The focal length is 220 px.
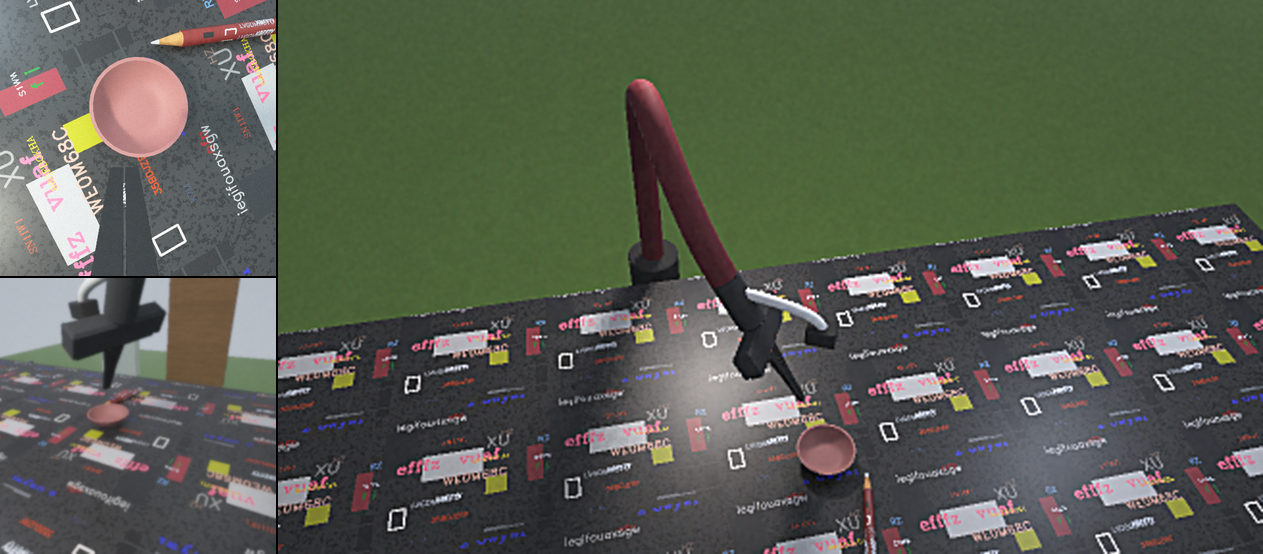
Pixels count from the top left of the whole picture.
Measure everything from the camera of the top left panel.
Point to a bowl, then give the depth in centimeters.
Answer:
[138,107], 20.7 centimeters

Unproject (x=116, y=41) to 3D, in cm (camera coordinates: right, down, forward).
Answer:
(-2.1, -9.2, 20.7)

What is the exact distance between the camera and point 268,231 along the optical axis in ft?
0.777

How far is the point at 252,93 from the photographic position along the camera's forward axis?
9.27 inches

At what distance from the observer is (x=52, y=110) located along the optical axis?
0.639ft

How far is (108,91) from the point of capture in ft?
0.643

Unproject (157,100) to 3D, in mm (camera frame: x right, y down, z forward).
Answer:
(19, -36, 210)

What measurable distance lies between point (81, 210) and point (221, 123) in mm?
161

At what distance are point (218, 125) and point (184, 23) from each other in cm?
10.7

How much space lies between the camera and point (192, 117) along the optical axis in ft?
0.728

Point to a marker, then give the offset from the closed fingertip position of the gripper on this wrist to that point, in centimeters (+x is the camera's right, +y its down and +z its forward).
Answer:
(227, 32), offset (9.3, -11.7, 10.3)

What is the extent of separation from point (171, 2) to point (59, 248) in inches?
10.12

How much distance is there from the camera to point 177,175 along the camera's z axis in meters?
0.218

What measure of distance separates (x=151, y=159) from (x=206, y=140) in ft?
0.197

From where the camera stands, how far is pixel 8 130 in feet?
0.614

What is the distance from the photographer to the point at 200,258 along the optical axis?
0.221 m
